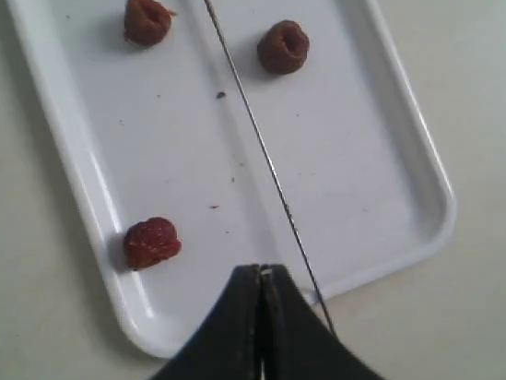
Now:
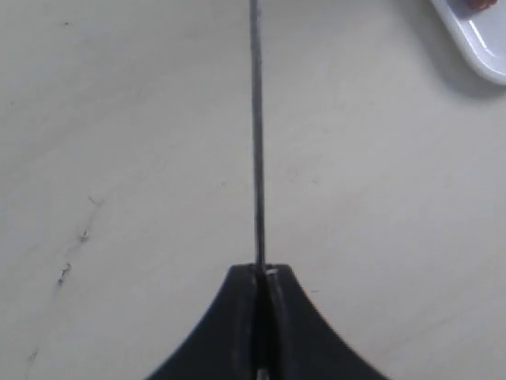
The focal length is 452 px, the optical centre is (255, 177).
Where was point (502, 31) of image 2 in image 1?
[174, 290]
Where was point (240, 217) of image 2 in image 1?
out of view
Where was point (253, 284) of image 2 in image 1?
on the gripper
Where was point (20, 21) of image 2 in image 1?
out of view
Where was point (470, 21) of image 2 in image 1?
[138, 276]
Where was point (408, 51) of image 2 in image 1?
[67, 297]
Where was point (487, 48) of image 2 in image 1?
[151, 308]
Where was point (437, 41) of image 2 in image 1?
[101, 291]
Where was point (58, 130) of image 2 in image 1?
out of view
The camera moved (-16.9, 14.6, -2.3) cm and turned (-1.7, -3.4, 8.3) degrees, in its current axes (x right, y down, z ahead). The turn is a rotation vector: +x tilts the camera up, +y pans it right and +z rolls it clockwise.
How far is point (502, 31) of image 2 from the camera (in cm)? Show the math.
Match in image 1: (174, 290)
Lens distortion: small
Corrected for the turn = (174, 290) rotated by (1.7, 3.4, -8.3) degrees = (218, 283)
Parallax in x = 218 - 502 = -284 px
Pixels from centre = 218 - 255 = -37 px
Depth = (focal length * move right - pixels from centre * move ahead) / parallax = (452 * (-16.9) - (-37) * (-2.3)) / (-284) = (-7638.8 - 85.1) / (-284) = -7723.9 / (-284) = 27.2 cm
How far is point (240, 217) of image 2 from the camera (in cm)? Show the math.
Match in image 1: out of view, so can't triangulate
Depth by eye ≈ 27.2 cm
